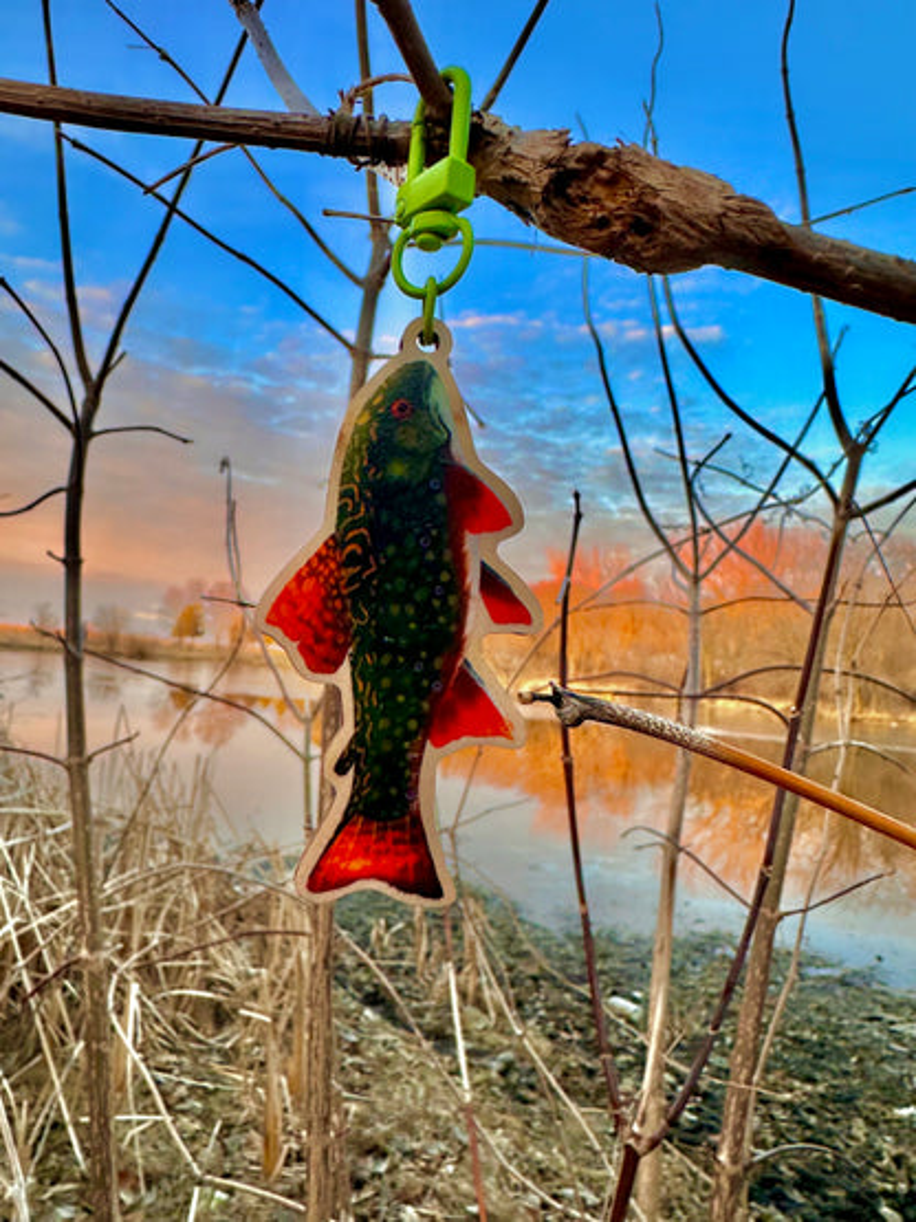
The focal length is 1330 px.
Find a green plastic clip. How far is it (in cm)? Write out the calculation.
Pixel: (437, 199)
Endpoints: (423, 342), (454, 69)
Span in the image = √((454 - 423)² + (342 - 69)²) = 275 px
True span ≈ 3.7 cm
Depth = focal length · true span / span in the image = 1330 · 3.7 / 275 = 17.9 cm
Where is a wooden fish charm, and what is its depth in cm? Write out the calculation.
Pixel: (399, 622)
Endpoints: (382, 886), (417, 322)
Span in the image = √((417 - 382)² + (886 - 322)²) = 565 px
True span ≈ 7.5 cm
Depth = focal length · true span / span in the image = 1330 · 7.5 / 565 = 17.7 cm
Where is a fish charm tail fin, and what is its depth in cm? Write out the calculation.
Pixel: (373, 859)
Endpoints: (300, 862), (432, 855)
Span in the image = √((432 - 300)² + (862 - 855)²) = 132 px
True span ≈ 1.7 cm
Depth = focal length · true span / span in the image = 1330 · 1.7 / 132 = 17.1 cm
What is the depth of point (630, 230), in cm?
18.9
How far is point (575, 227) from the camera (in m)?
0.191
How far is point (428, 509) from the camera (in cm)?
17.5
